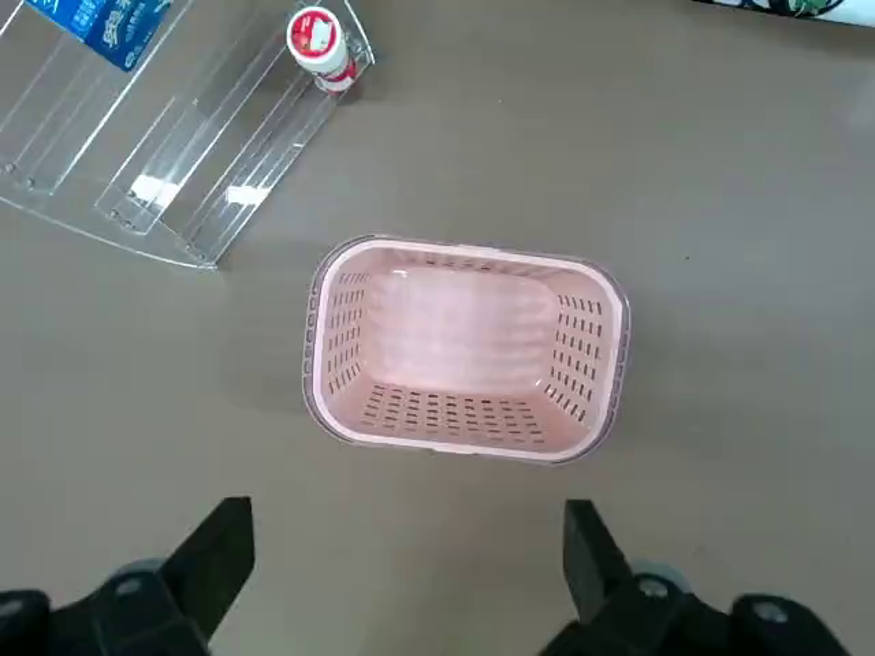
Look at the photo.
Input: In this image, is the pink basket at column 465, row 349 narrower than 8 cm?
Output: No.
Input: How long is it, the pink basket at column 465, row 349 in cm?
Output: Around 29.7 cm.
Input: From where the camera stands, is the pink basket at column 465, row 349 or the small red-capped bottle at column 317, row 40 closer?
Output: The small red-capped bottle.
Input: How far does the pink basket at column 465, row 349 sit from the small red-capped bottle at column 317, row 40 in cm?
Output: Around 37.3 cm.
